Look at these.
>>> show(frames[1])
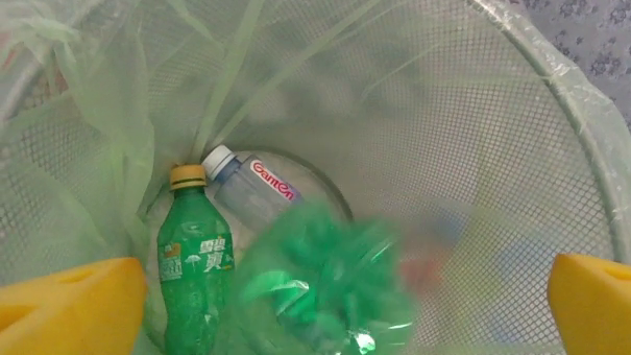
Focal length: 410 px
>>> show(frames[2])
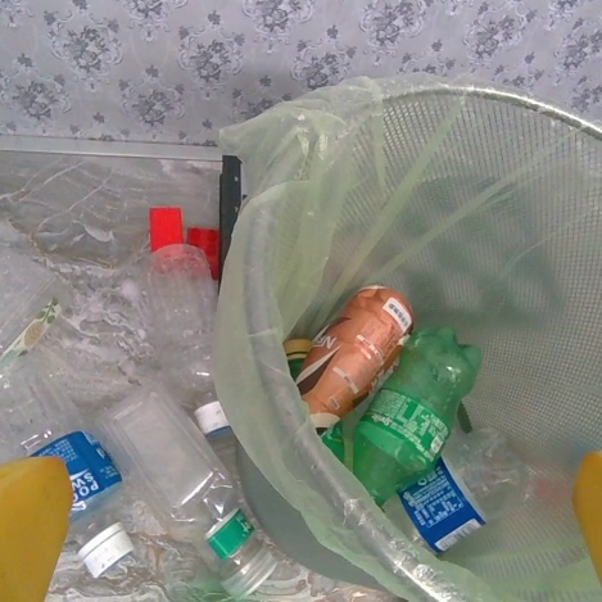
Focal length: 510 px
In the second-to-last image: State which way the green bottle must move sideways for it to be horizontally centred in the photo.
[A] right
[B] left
[A] right

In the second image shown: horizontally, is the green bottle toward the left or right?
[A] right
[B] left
[A] right

